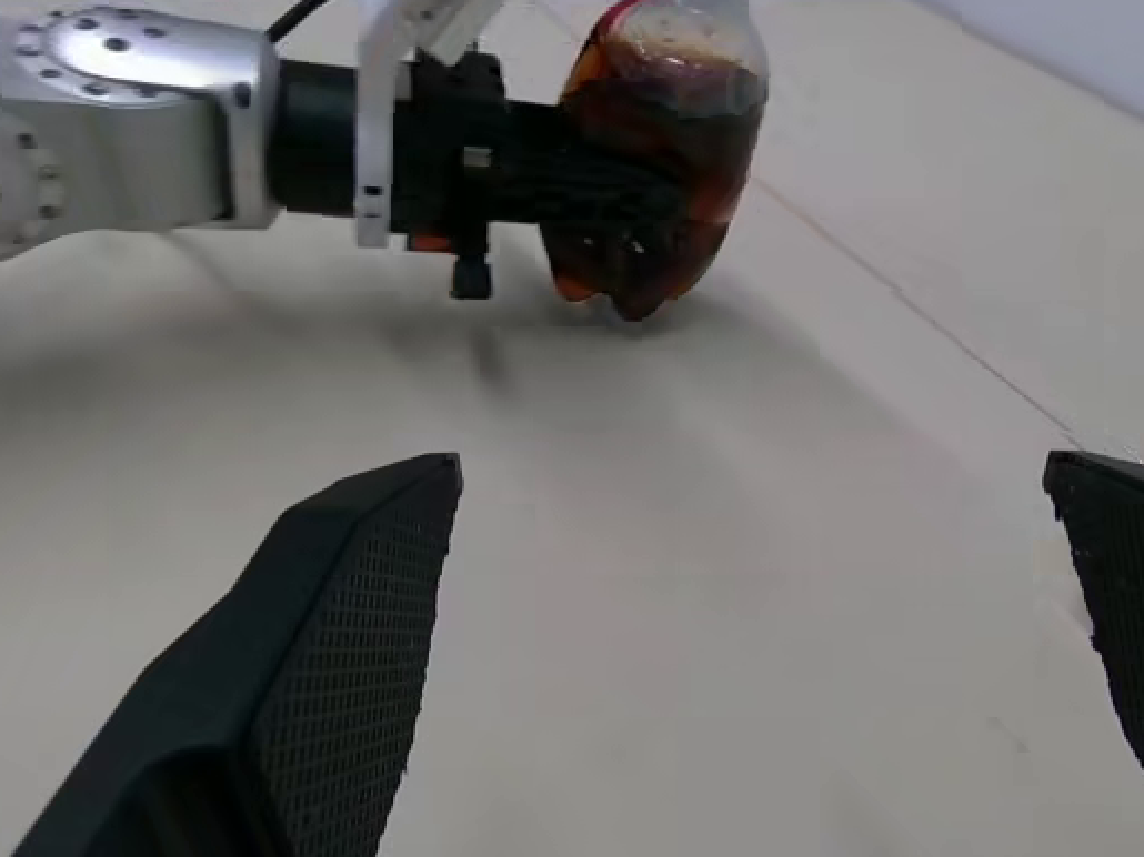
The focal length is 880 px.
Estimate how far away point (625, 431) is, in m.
0.30
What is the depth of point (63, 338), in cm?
29.5
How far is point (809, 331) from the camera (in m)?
0.37
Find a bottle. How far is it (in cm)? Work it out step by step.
Position in the image: (665, 87)
Endpoints: (569, 77), (759, 125)
Span in the image = sqrt((759 - 569)^2 + (125 - 77)^2) = 196 px
Actual span ≈ 6.6 cm
Depth = focal length * actual span / span in the image = 880 * 6.6 / 196 = 29.6 cm
